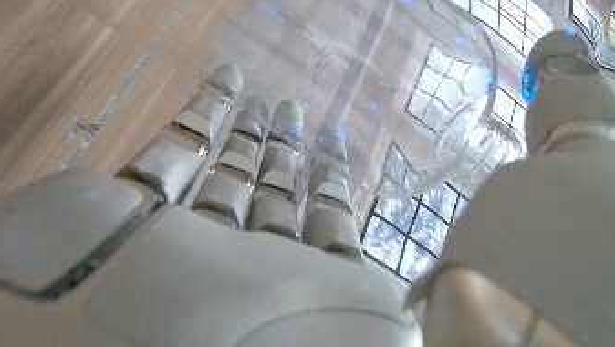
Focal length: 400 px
How far is pixel [110, 44] from where the picture was taken? Tell me briefly.
Pixel [110, 44] sits about 21 centimetres away.
How distant is pixel [513, 30] from pixel [601, 59]? Tell me briefly.
Roughly 32 centimetres in a straight line.
Is pixel [601, 59] in front of pixel [513, 30], as seen from the camera?
no
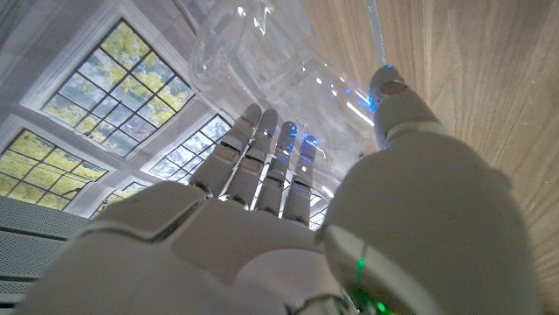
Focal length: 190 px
How far is pixel [472, 30] from where the picture was taken? Tell me briefly.
Pixel [472, 30] sits about 13 centimetres away.
How distant is pixel [409, 58] from pixel [472, 30]? Tell me briefly.
Roughly 8 centimetres in a straight line.
Is pixel [492, 62] in front of pixel [427, 80], as seen from the camera?
yes
